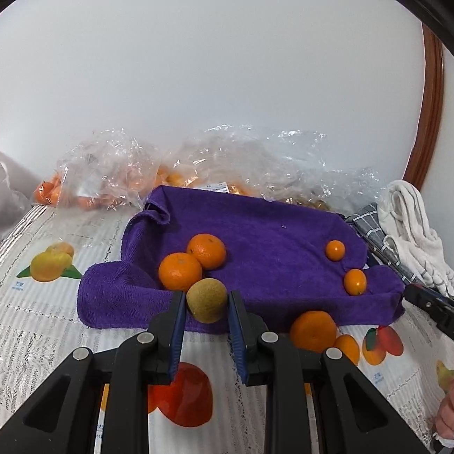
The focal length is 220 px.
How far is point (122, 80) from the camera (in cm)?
28.6
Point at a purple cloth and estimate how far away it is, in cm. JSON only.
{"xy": [278, 265], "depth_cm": 25.2}
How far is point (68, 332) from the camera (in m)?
0.141
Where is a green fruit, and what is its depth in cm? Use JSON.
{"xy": [206, 297], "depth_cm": 11.0}
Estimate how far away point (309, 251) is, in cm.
28.7
